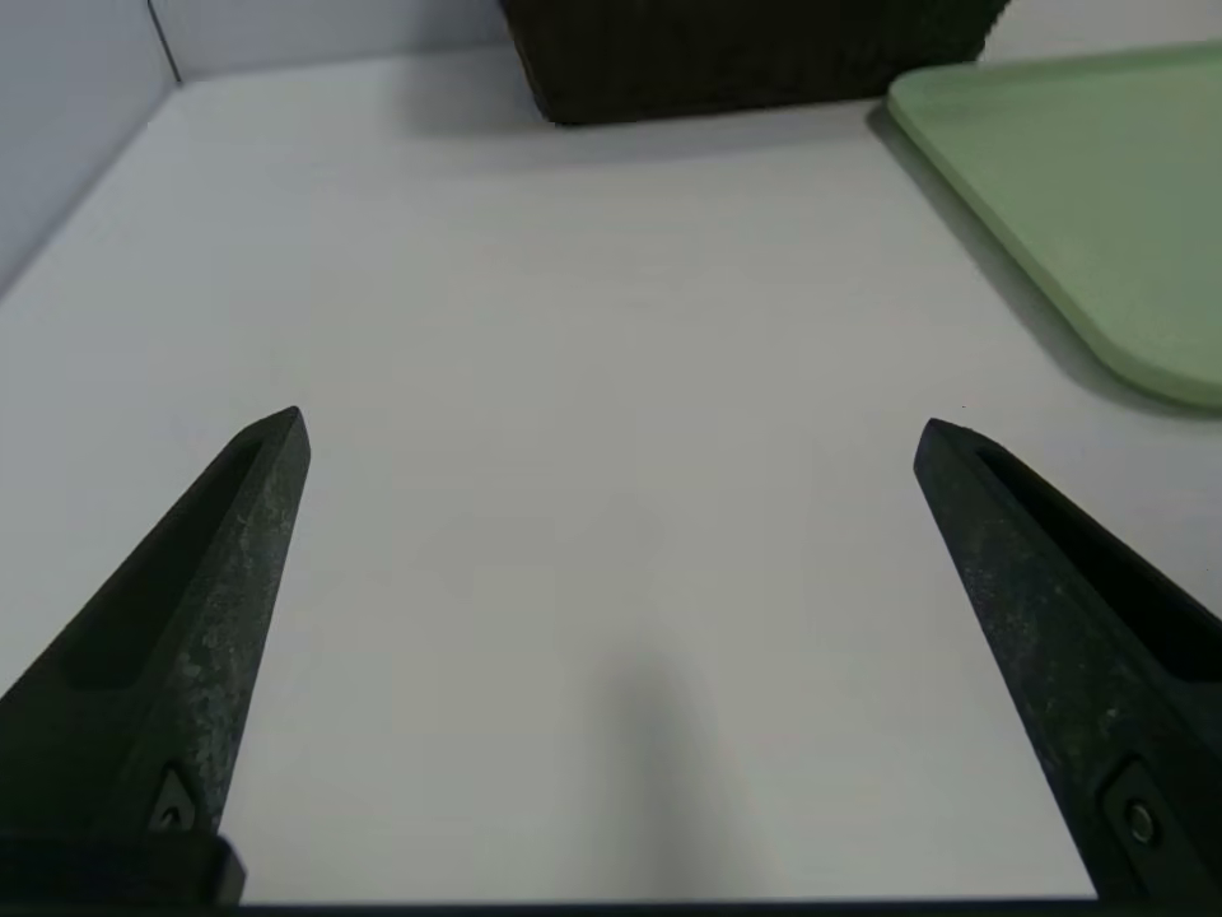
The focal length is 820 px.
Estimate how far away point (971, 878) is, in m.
0.163
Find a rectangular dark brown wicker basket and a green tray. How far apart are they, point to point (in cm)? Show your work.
Rectangular dark brown wicker basket: at (625, 59), depth ≈ 40.5 cm
Green tray: at (1157, 170), depth ≈ 35.3 cm
Difference in the image plane ≈ 23.8 cm
Depth difference = 40.5 - 35.3 = 5.2 cm
Distance = √(difference in the image plane² + depth difference²) = √(23.8² + 5.2²) = 24.4 cm
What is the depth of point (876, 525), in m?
0.231
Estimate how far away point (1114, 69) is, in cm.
42.2
